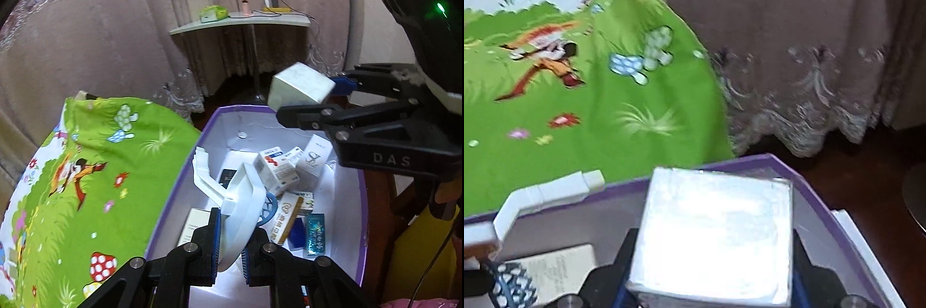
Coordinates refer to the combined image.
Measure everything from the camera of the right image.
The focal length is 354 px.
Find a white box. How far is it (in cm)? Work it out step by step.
Position in the image: (714, 247)
Edges: (637, 237), (792, 255)
Apparent size = √((792 − 637)² + (255 − 237)²) = 156 px
Actual size ≈ 4.3 cm
Distance = focal length × actual size / apparent size = 354 × 4.3 / 156 = 9.8 cm
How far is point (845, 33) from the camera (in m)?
0.83
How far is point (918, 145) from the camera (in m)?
1.25
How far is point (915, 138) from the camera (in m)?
1.29
